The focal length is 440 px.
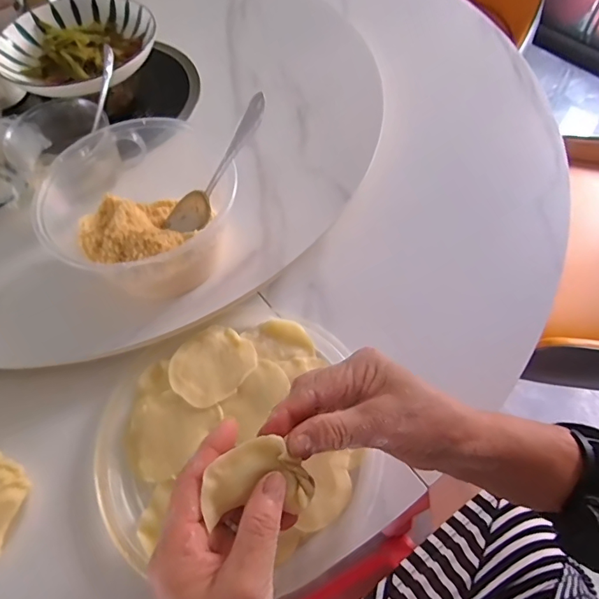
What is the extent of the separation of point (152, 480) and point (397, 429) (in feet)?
0.720

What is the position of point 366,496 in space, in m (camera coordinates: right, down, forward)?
(0.054, 0.159, 0.358)

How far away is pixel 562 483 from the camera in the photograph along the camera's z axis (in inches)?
11.61

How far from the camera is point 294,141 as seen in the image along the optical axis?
1.738 ft

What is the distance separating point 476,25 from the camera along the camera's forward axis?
2.348 ft

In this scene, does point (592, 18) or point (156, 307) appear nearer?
point (156, 307)

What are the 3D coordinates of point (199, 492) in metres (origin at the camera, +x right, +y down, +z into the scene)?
(-0.058, 0.112, 0.256)

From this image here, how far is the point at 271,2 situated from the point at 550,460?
0.747 m

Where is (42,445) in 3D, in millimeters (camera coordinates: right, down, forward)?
(-224, 127, 385)

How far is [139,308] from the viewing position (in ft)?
1.378

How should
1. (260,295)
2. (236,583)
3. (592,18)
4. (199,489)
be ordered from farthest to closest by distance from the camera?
(592,18) > (260,295) > (199,489) > (236,583)

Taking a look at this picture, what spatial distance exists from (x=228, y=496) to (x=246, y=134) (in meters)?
0.266

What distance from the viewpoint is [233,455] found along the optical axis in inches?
10.54

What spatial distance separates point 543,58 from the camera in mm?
2154

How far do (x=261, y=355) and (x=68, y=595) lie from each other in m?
0.238

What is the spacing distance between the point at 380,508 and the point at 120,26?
2.029ft

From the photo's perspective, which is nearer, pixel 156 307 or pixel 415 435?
pixel 415 435

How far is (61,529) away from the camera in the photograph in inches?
13.93

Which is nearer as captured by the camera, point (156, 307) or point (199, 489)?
point (199, 489)

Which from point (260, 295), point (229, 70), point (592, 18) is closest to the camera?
point (260, 295)

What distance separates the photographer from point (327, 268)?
473mm

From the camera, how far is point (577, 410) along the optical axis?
3.842 feet

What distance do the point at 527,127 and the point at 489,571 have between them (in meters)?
0.552
